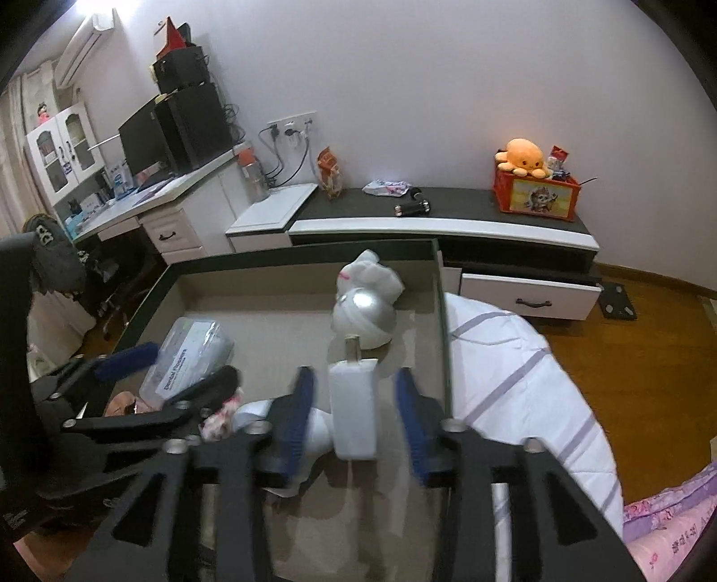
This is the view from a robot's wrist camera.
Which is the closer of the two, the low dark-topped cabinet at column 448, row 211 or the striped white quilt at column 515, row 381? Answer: striped white quilt
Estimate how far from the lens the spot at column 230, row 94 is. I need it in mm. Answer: 904
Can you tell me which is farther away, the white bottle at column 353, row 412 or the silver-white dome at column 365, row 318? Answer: silver-white dome
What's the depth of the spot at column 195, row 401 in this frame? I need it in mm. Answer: 106
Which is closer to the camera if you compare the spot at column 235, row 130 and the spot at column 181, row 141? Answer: spot at column 181, row 141
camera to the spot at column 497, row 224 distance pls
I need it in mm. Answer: 824
